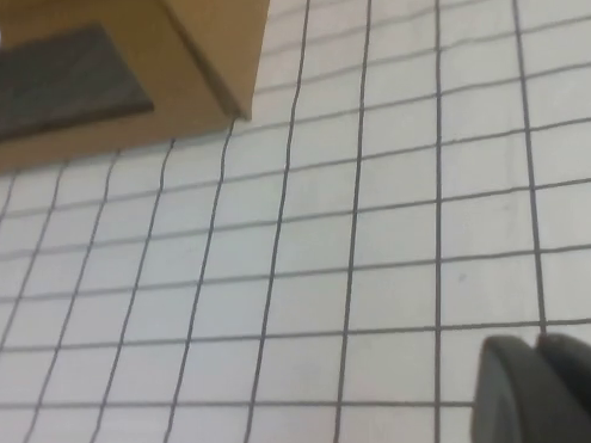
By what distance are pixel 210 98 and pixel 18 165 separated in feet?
0.640

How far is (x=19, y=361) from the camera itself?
46.0cm

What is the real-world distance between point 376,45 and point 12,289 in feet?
0.997

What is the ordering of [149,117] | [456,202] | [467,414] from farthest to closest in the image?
1. [149,117]
2. [456,202]
3. [467,414]

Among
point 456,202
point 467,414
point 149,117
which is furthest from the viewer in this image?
point 149,117

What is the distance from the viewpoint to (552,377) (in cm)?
9.9

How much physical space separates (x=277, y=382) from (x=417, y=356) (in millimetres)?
74

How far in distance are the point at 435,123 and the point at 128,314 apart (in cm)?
22.0

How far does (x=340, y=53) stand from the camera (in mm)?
505

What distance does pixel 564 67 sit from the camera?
1.385ft

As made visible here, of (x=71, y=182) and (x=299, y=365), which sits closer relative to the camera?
(x=299, y=365)

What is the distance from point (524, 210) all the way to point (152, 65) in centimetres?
24.1

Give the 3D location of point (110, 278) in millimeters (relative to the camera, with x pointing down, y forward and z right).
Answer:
(38, 470, -122)

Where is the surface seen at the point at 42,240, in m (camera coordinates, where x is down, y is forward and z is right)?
(0.014, 0.519, -0.185)

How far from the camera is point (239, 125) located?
503 mm

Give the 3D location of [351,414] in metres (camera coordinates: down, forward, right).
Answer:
(0.095, 0.351, 0.027)

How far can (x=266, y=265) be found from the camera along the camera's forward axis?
42.4 centimetres

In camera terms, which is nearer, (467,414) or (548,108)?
(467,414)

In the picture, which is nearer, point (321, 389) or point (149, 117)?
point (321, 389)

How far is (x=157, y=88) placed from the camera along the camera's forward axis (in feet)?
1.563

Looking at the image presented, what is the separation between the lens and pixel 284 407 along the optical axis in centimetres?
36.8

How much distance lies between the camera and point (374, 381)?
0.357 metres

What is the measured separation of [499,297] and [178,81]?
9.54 inches
